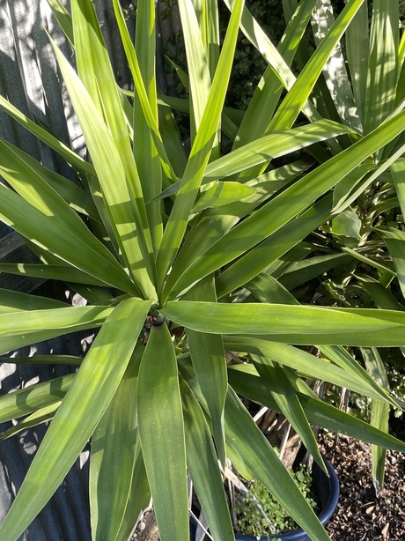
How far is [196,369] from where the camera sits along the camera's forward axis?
1.24 metres

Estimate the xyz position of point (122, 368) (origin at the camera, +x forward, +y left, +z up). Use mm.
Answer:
(1065, 132, -163)

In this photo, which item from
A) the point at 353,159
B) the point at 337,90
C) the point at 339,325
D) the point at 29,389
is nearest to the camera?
the point at 339,325

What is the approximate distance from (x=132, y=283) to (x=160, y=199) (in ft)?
0.64

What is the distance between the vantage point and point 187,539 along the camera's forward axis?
3.58ft

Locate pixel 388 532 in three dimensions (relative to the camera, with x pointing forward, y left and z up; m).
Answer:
(2.42, -0.71, -1.00)

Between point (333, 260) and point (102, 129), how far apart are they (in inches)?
30.6

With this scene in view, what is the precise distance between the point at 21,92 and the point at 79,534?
1432mm

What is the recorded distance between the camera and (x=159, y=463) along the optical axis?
3.63ft

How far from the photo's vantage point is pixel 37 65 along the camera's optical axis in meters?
1.79

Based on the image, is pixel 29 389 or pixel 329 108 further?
pixel 329 108

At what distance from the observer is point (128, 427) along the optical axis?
1.26 meters

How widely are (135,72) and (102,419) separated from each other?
2.20 feet

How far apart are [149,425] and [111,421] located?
0.55 feet

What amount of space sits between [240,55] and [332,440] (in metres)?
1.68

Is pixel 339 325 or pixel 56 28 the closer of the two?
pixel 339 325

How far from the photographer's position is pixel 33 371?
187cm

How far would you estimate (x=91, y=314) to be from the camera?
122 cm

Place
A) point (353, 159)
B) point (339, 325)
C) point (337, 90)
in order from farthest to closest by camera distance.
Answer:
point (337, 90)
point (353, 159)
point (339, 325)

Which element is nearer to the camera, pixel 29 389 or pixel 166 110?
pixel 29 389

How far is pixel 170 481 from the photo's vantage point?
1.10m

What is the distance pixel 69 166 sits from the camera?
6.38ft

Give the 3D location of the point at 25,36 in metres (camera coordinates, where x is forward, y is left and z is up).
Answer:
(1.73, 0.47, 0.62)
